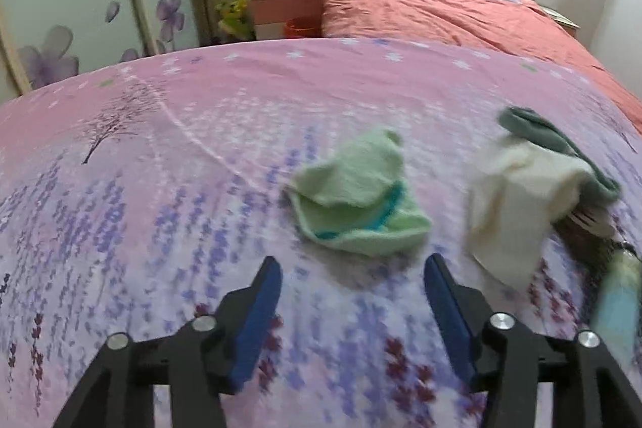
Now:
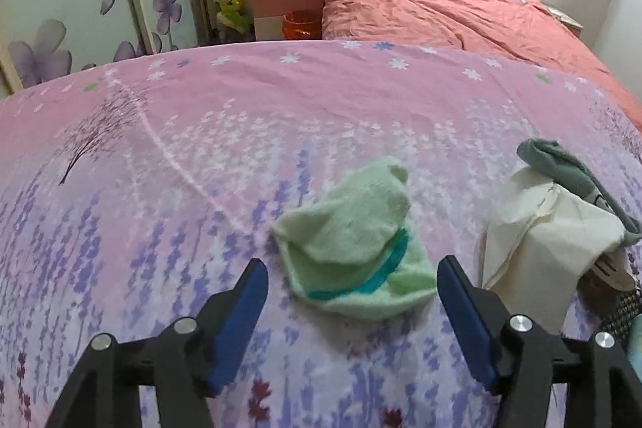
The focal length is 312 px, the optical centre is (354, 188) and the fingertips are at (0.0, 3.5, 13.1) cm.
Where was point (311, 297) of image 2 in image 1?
[319, 238]
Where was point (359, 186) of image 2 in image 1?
[359, 145]
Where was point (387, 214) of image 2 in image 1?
[384, 168]
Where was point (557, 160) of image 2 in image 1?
[533, 125]
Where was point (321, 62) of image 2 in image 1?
[324, 57]
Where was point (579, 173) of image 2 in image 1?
[553, 134]
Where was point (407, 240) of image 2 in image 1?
[402, 191]
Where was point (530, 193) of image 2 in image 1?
[509, 152]
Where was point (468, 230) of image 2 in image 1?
[456, 187]
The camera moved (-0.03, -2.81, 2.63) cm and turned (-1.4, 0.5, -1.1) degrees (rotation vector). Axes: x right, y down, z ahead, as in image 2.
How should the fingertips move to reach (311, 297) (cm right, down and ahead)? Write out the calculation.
Same point in image 1: (319, 238)
Lens distortion: too large to triangulate
Depth by eye ≈ 13.5 cm
Right of the camera ≈ -2.0 cm
Down from the camera ≈ 5.0 cm
Offset = (right, down, depth) - fingertips = (-2.0, 5.0, 13.5) - (0.0, 3.5, 13.1) = (-2.0, 1.5, 0.4) cm
Between the fingers? maybe
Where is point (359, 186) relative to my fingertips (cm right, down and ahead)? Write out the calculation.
Same point in image 1: (359, 145)
Lens distortion: small
Corrected for the turn = (359, 145) rotated by (1.4, -0.5, 1.1) degrees = (357, 137)
Disparity in y = 137 - 186 = -49 px
Pixels from centre = 137 - 188 = -51 px
Depth = (focal length · move down - pixels from centre · move ahead) / disparity = (312 · (-2.81) - (-51) · 2.63) / (-49) = (-876.72 - (-134.13)) / (-49) = -742.59 / (-49) = 15.2 cm
Right of the camera = (x - centre x) · depth / focal length = (359 - 354) · 15.2 / 312 = 0.2 cm
Down from the camera = (y - centre y) · depth / focal length = (186 - 188) · 15.2 / 312 = -0.1 cm
Offset = (right, down, depth) - fingertips = (0.2, -0.1, 15.2) - (0.0, 3.5, 13.1) = (0.2, -3.6, 2.1) cm
Between the fingers? no
